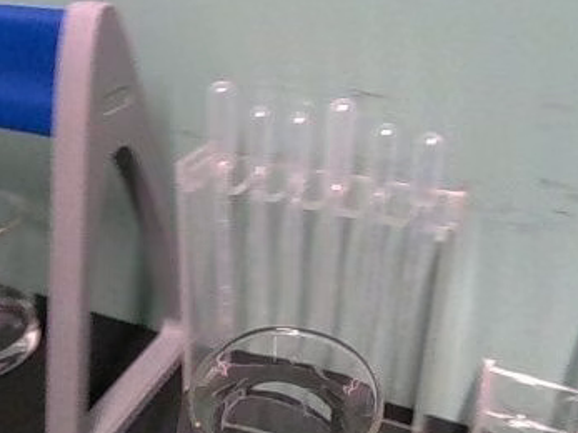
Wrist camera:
Operator: Given the surface at [14, 288] and the surface at [335, 34], return the one farther from the camera.
Robot: The surface at [14, 288]
Operator: Given the surface at [418, 348] and the surface at [104, 102], return the one farther from the camera.
Robot: The surface at [418, 348]
Operator: Work out how far the surface at [325, 222] is from the camera's viewpoint. No need to be exact.
Robot: 17 inches
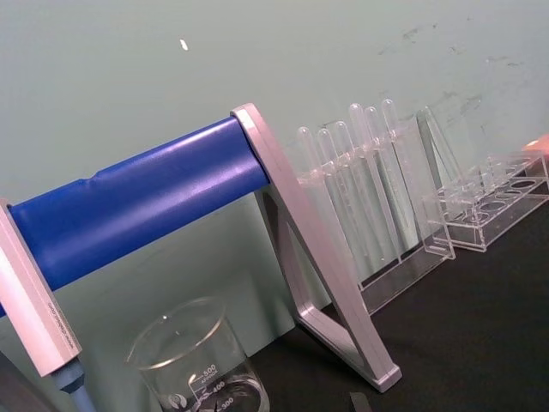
Operator: Given the surface at [21, 84] and the surface at [356, 136], return the one farther from the camera.
Robot: The surface at [356, 136]
Operator: Given the surface at [29, 185] and the surface at [527, 354], return the one farther from the camera.
Robot: The surface at [29, 185]
Operator: Work out how far the surface at [407, 339] is from the camera's viewpoint. No need to be exact.
Robot: 15 inches
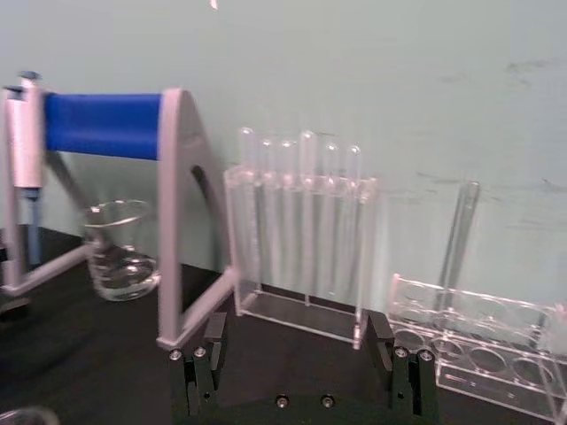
Operator: Given the surface at [406, 167] and the surface at [476, 105], return the one farther from the camera.
Robot: The surface at [406, 167]
Operator: Given the surface at [424, 340] and the surface at [438, 82], return the one farther from the camera.
Robot: The surface at [424, 340]
Operator: Work out how far the surface at [250, 343] is from the camera's viewpoint. No need to be exact.
Robot: 15 inches
